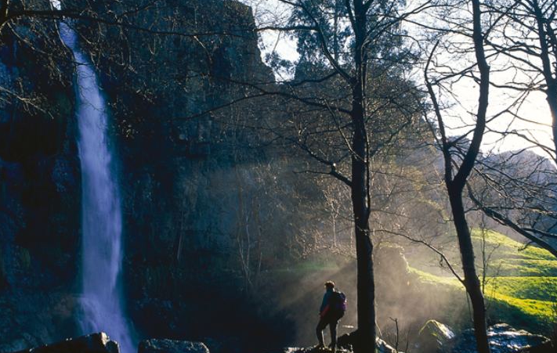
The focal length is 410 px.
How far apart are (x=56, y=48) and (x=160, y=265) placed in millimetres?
20165

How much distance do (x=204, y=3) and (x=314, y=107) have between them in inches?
129

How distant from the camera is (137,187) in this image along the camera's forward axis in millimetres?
24530

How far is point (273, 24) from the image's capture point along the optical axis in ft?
21.7

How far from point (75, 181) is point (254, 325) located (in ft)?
38.6

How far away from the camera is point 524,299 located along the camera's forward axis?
2049 cm

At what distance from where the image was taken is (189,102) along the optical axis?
82.8 feet

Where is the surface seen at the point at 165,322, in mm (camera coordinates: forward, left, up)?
(22912, 6173, -8036)

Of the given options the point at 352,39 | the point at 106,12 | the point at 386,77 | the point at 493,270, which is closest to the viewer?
the point at 106,12

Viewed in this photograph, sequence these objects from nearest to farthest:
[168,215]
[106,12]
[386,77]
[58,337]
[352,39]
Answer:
[106,12] < [386,77] < [352,39] < [58,337] < [168,215]

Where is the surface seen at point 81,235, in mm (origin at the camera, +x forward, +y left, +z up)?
(21535, 10049, -3047)

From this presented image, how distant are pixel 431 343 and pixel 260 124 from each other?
9.22 m

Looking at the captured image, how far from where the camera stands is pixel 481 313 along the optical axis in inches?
196

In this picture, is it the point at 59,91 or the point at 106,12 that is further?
the point at 59,91

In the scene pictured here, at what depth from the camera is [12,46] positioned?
61.2 feet

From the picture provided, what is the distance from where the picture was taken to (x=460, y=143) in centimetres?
581

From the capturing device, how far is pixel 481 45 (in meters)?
5.05

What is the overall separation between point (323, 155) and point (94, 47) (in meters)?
5.83

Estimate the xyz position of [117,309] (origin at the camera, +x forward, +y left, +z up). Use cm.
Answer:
(2180, 833, -692)

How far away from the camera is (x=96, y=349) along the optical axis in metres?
5.87

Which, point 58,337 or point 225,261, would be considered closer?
point 58,337

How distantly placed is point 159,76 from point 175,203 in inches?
771
